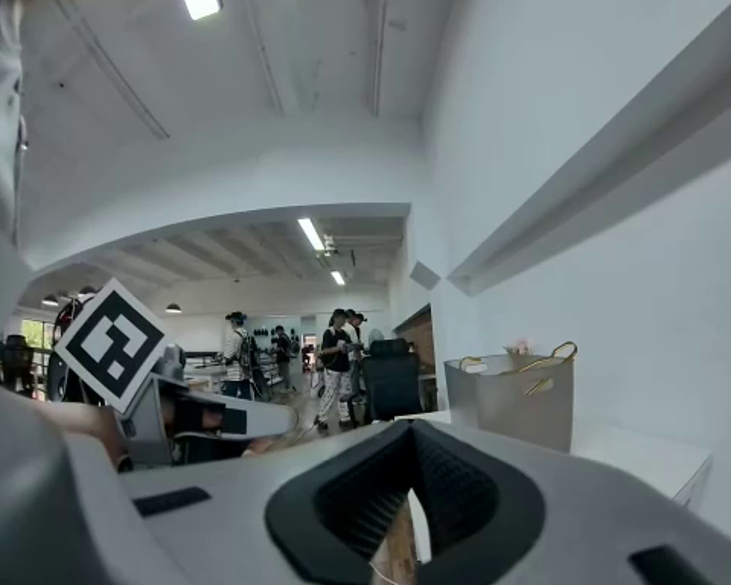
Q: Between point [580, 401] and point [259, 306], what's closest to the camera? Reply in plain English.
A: point [580, 401]
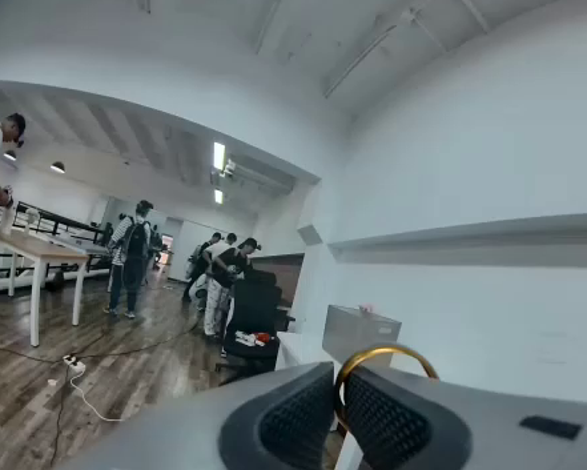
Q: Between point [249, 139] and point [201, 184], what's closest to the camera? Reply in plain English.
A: point [249, 139]
